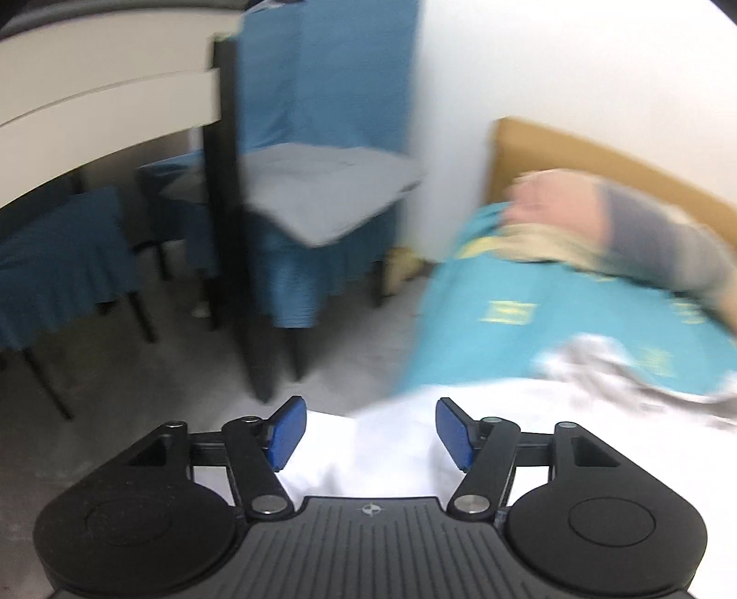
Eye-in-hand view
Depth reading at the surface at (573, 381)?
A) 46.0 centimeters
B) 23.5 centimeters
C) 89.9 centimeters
B)

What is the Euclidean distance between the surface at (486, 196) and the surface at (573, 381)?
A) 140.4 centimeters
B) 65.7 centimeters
B)

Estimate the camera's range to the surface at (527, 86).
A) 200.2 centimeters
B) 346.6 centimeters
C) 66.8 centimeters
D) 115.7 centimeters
C)

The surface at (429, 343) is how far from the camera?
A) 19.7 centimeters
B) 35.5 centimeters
B)

